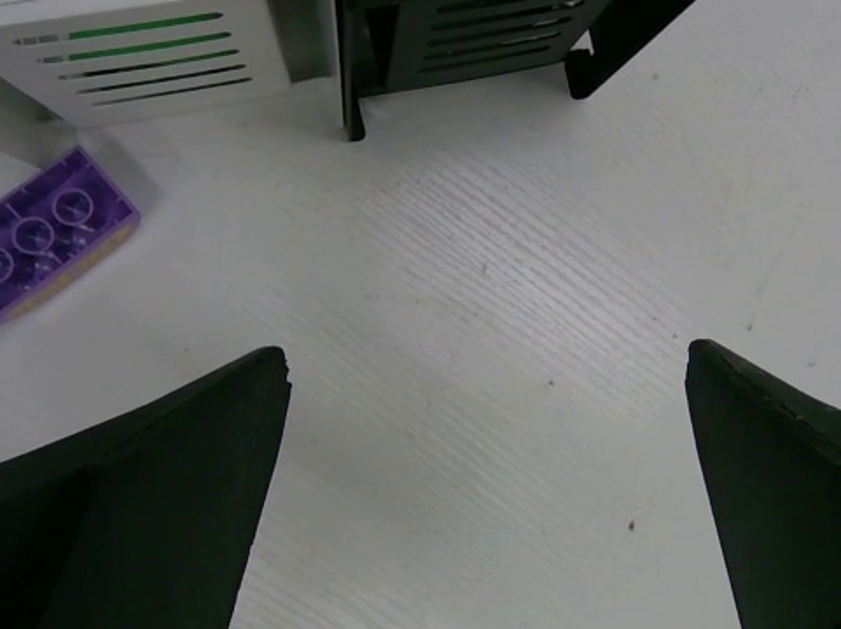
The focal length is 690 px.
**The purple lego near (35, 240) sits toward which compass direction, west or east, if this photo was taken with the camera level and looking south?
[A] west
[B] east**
[B] east

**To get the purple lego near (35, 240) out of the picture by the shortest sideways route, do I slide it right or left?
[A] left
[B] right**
[A] left

